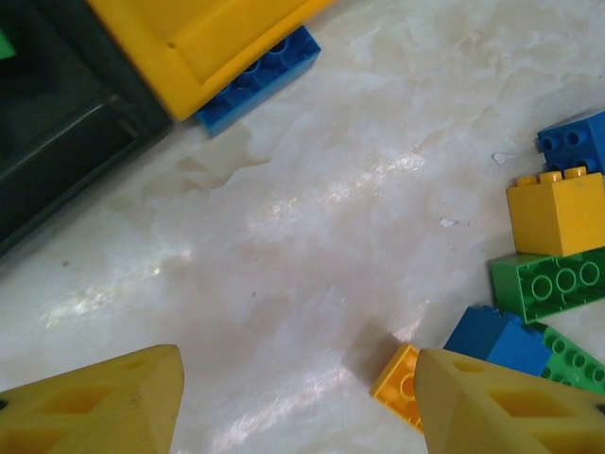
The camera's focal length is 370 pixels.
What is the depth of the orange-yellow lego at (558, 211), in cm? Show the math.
Real span ≈ 4.4 cm
Opposite edges: (552, 171), (566, 255)
Apparent span = √((566 − 552)² + (255 − 171)²) = 85 px
Depth = focal length × real span / apparent span = 370 × 4.4 / 85 = 19.2 cm
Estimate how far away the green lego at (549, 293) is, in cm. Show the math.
Real span ≈ 3.1 cm
Opposite edges: (547, 257), (551, 314)
Apparent span = √((551 − 547)² + (314 − 257)²) = 57 px
Depth = focal length × real span / apparent span = 370 × 3.1 / 57 = 20.1 cm
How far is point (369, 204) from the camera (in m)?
0.200
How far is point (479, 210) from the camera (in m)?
0.213
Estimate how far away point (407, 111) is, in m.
0.204
